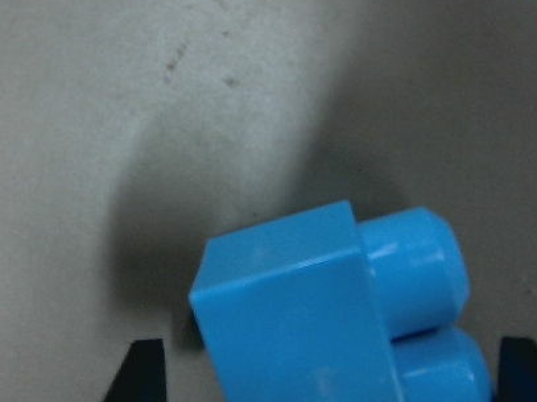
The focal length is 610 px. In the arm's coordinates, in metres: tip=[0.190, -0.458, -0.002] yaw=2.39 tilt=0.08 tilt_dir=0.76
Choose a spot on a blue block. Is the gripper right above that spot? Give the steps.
Blue block: pixel (325, 311)
Where the gripper would land: (335, 352)
Offset right in the picture ~ -0.004 m
Offset up in the picture ~ 0.026 m
Picture right, in the arm's axes = (cos(yaw), sin(yaw)) = (cos(2.39), sin(2.39)) = (-0.731, 0.683)
Picture up, in the arm's axes = (-sin(yaw), cos(yaw)) = (-0.683, -0.731)
Move = offset right * picture right + offset up * picture up = -0.004 * (-0.731, 0.683) + 0.026 * (-0.683, -0.731) = (-0.015, -0.022) m
Goal = tip + move = (0.190, -0.458) + (-0.015, -0.022) = (0.175, -0.480) m
Distance to move = sqrt((-0.015)**2 + (-0.022)**2) = 0.027 m
Lined up (within 0.02 m)? 0.027 >= 0.02, so no
